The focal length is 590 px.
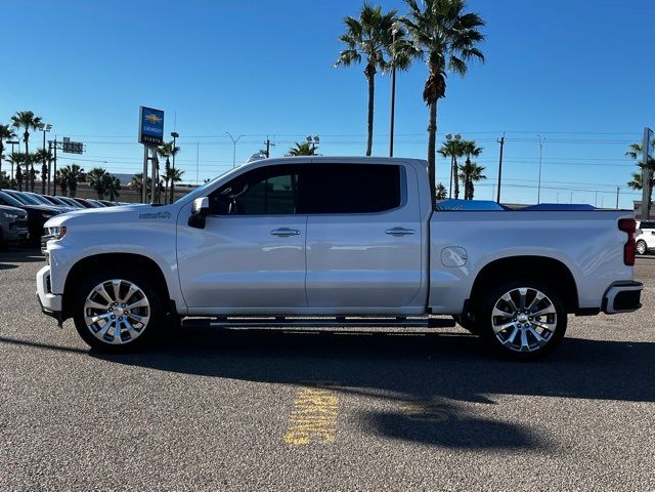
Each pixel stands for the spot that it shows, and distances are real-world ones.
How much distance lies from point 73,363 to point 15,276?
23.6ft

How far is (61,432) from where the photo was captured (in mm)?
3947

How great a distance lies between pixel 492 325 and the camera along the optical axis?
231 inches

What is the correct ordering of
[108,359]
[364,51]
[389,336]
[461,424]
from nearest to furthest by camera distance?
[461,424]
[108,359]
[389,336]
[364,51]

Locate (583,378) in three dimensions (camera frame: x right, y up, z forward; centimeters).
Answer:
(235, -121, 541)

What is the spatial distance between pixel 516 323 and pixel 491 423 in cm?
189

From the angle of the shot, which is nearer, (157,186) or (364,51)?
(364,51)

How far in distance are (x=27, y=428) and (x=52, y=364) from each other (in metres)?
1.62

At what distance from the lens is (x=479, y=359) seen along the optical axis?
19.9ft

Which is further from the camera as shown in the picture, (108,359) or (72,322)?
(72,322)

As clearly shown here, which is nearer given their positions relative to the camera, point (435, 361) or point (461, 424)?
point (461, 424)

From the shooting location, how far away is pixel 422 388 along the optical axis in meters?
5.01

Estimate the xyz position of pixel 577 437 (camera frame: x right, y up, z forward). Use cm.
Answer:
(169, -129, 400)

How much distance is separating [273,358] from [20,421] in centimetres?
245

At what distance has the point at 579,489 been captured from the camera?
128 inches

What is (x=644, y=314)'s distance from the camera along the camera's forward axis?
898 cm

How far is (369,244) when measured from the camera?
226 inches

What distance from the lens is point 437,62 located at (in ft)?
89.1

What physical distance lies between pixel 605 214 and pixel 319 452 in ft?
12.7

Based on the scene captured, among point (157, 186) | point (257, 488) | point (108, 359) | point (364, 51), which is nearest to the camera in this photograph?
point (257, 488)

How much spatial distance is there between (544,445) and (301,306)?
2712 millimetres

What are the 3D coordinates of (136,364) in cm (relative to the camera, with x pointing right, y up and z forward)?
(-182, -112, 562)

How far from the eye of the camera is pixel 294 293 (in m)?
5.79
